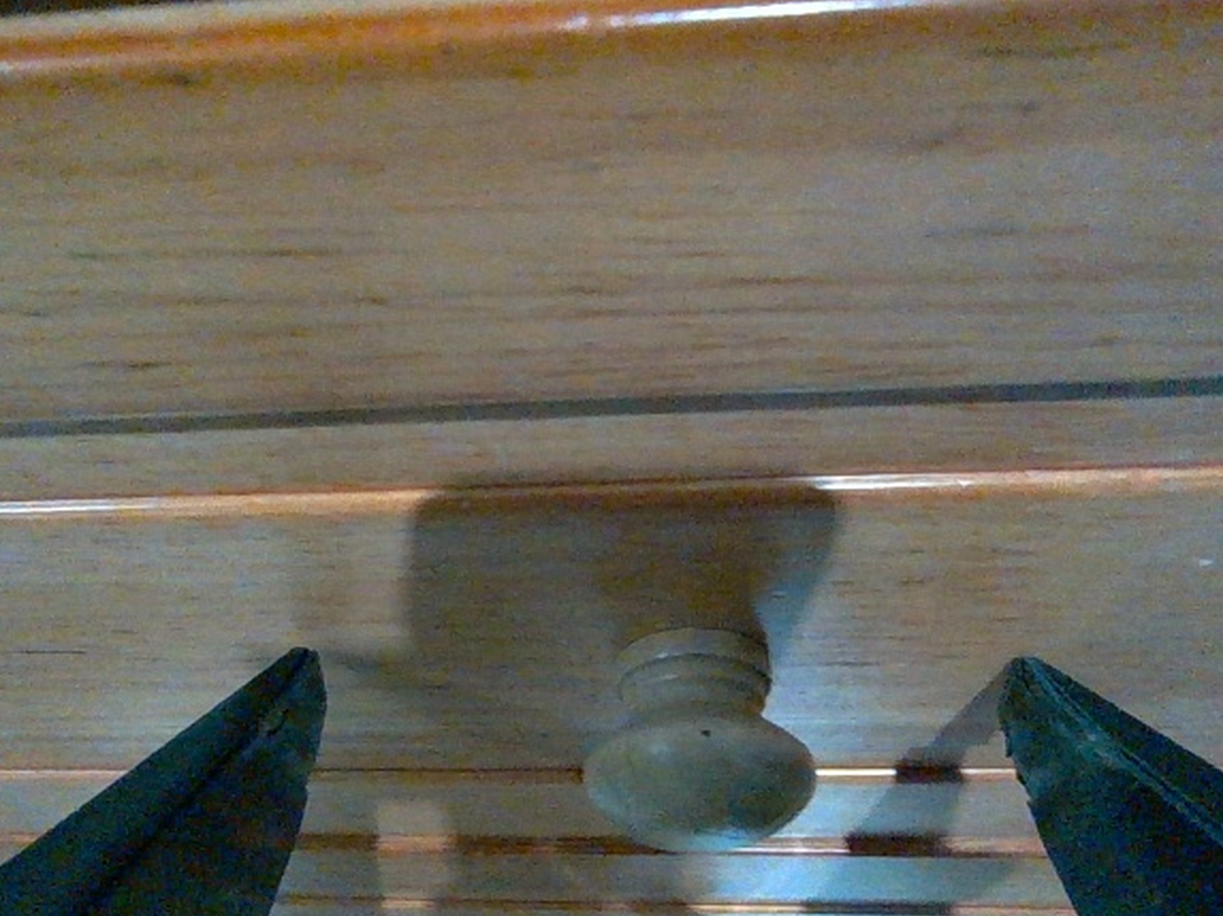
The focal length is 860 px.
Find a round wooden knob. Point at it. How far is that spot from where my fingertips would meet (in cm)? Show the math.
Where the fingertips would meet: at (658, 687), depth ~ 10.2 cm
Round wooden knob: at (701, 774), depth ~ 8.3 cm
Ahead = object depth - fingertip depth = 8.3 - 10.2 = -1.9 cm
Right of the fingertips ~ 0.2 cm
Down from the fingertips ~ 0.5 cm
Straight-line distance = sqrt(ahead**2 + right**2 + down**2) = sqrt((-1.9)**2 + 0.2**2 + 0.5**2) = 2.0 cm
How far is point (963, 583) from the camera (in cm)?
8.5
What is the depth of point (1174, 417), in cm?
6.8
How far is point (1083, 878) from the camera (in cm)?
8.7
